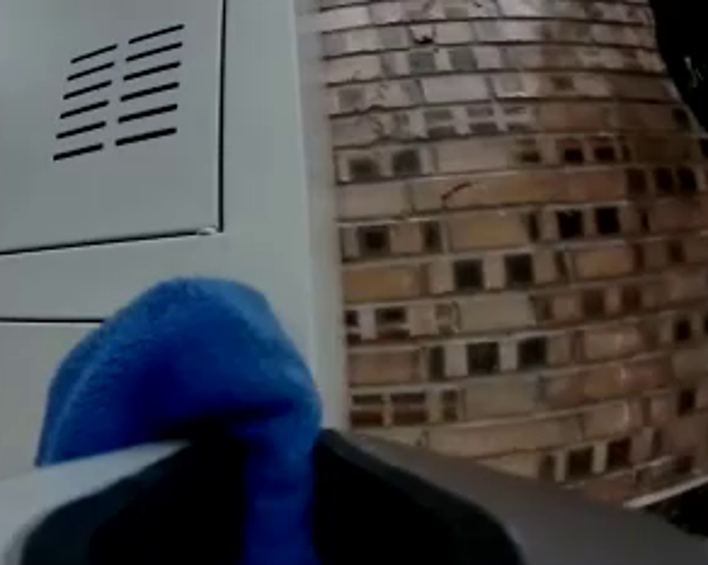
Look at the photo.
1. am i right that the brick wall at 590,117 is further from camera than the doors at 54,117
yes
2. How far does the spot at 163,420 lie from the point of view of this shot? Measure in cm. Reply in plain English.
In camera coordinates, the spot at 163,420 has a depth of 8.0 cm.
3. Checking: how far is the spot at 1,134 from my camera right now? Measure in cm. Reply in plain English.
The depth of the spot at 1,134 is 12.8 cm.
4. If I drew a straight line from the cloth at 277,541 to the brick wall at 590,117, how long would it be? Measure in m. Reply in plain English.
From the cloth at 277,541 to the brick wall at 590,117 it is 0.747 m.
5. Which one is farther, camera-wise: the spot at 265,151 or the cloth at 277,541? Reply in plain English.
Of the spot at 265,151 and the cloth at 277,541, the more distant from the viewpoint is the spot at 265,151.
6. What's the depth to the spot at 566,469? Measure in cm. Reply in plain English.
The z-distance from the camera to the spot at 566,469 is 52.8 cm.
